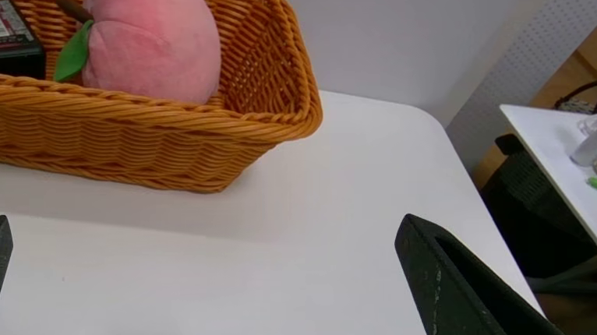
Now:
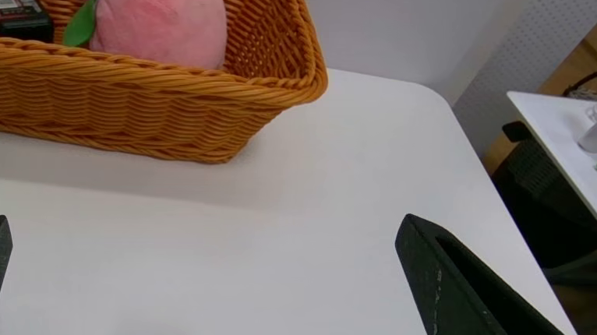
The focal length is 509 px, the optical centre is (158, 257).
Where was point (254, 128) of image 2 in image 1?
[248, 160]
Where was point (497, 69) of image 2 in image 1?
[492, 85]
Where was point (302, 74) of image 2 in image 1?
[297, 107]
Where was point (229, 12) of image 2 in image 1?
[223, 37]
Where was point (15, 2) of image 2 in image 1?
[7, 31]
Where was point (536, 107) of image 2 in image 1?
[529, 120]
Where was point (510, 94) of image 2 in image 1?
[503, 107]
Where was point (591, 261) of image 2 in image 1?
[583, 271]
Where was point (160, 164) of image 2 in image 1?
[153, 194]
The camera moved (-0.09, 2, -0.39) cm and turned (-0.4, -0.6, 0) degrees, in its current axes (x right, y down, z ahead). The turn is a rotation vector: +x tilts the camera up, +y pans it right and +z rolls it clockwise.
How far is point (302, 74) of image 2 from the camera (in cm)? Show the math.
In image 1: (297, 107)
Lens distortion: small
With the camera's turn undone = (297, 107) rotated by (0.4, 0.6, 0) degrees = (303, 103)
Parallax in y = 103 − 74 = 29 px
Pixels from centre = 103 − 257 = -154 px
Depth = (focal length × move down − pixels from centre × move ahead) ÷ parallax = (509 × 2 − (-154) × (-0.39)) ÷ 29 = (1018 − 60.06) ÷ 29 = 957.94 ÷ 29 = 33.0 cm
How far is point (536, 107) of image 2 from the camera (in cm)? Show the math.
In image 1: (529, 120)
Lens distortion: small
With the camera's turn undone = (529, 120) rotated by (0.4, 0.6, 0) degrees = (538, 115)
Parallax in y = 115 − 107 = 8 px, too small to triangulate
Depth by eye ≈ 106.1 cm
